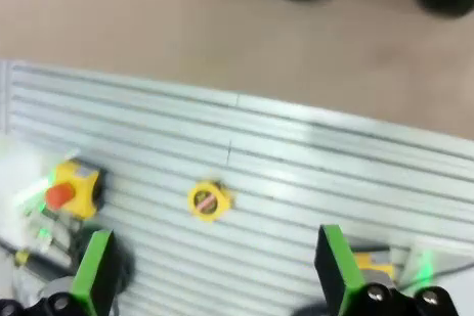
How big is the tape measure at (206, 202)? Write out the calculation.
Real size ≈ 6.4 cm
Opposite edges: (194, 215), (223, 186)
Size in pixels = √((223 − 194)² + (215 − 186)²) = 41 px
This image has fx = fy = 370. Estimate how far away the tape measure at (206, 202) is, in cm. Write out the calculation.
Distance = focal length × real size / size in pixels = 370 × 6.4 / 41 = 57.8 cm
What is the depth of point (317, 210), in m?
0.51
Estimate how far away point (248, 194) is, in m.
0.55
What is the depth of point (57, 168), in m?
0.60
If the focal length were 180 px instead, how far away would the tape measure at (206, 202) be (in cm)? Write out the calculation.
Distance = focal length × real size / size in pixels = 180 × 6.4 / 41 = 28.1 cm
